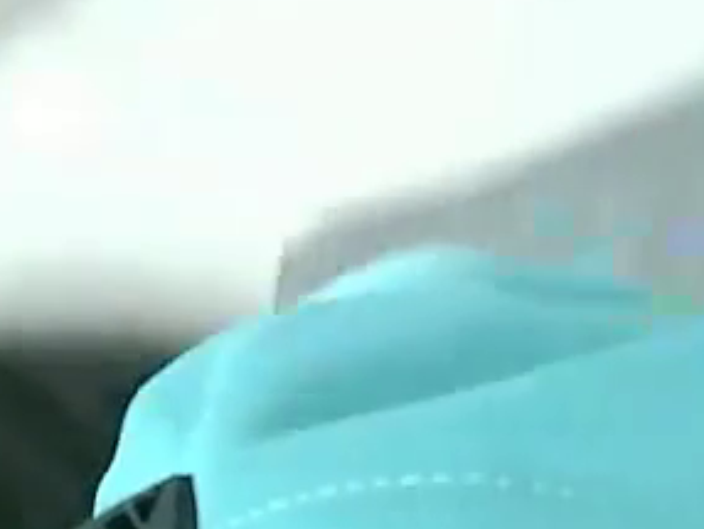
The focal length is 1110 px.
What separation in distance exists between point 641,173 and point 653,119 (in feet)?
0.11

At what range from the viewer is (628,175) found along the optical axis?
1.802ft

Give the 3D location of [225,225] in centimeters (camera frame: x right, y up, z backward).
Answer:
(-7.9, 2.5, -69.4)

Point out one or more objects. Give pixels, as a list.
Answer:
- teal shirt [690,490]

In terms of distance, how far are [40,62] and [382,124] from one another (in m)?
0.19

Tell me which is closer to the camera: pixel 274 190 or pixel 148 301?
pixel 274 190

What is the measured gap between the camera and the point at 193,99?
615mm

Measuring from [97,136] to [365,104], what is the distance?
15.8cm

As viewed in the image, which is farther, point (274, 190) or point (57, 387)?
point (57, 387)

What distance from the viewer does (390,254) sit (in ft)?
2.09

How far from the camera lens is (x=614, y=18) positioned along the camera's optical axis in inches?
21.75

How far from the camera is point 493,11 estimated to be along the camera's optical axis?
1.823ft

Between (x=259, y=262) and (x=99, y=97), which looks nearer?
(x=99, y=97)

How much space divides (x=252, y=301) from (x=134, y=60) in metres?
0.21

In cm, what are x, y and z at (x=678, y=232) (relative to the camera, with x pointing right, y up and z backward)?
(14.7, 1.4, -51.2)

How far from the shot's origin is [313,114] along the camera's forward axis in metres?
0.62

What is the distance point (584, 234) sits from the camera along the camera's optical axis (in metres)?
0.55

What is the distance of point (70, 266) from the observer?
733mm
